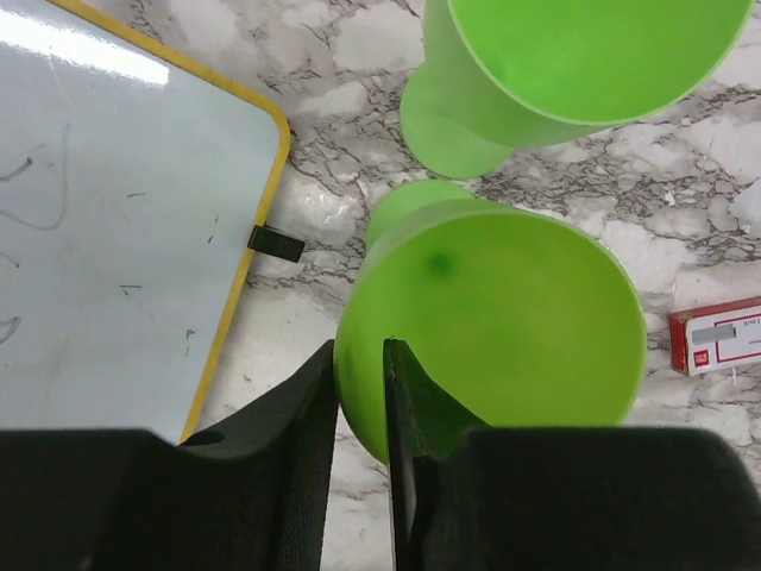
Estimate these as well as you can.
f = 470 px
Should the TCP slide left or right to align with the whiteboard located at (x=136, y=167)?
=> left
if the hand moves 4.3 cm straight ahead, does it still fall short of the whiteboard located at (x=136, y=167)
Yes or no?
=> Yes
